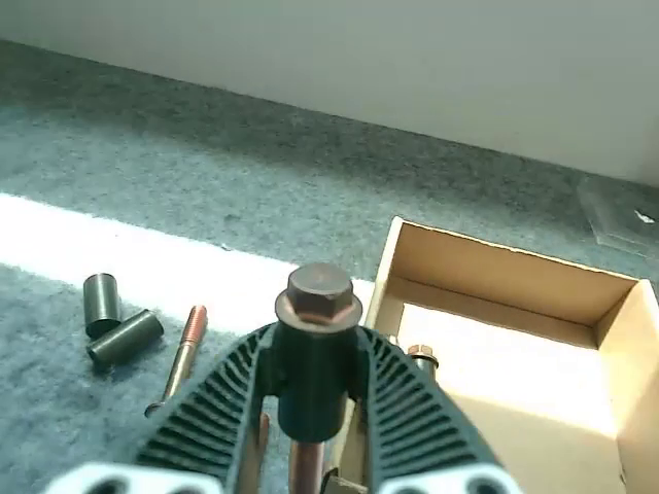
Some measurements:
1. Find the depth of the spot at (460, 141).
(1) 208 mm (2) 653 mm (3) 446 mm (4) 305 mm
3
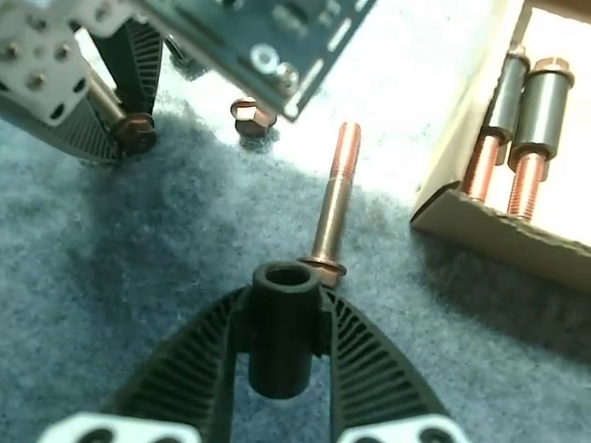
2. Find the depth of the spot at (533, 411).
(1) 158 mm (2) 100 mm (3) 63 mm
1
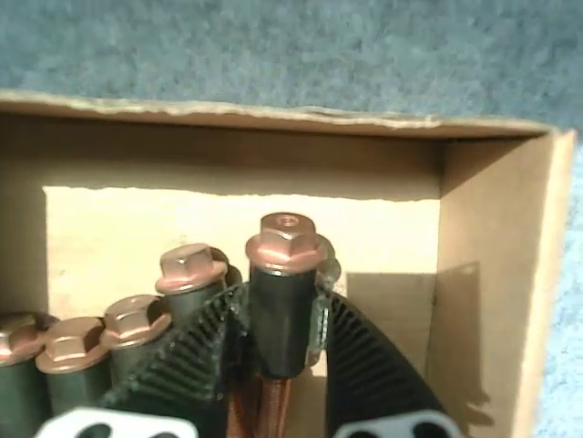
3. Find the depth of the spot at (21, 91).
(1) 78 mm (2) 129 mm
2
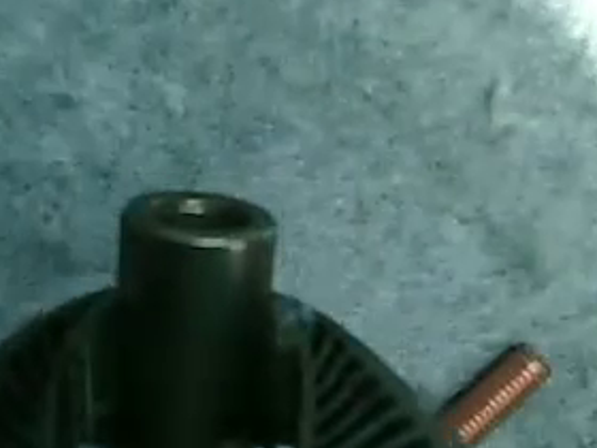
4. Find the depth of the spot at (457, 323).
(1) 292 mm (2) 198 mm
2
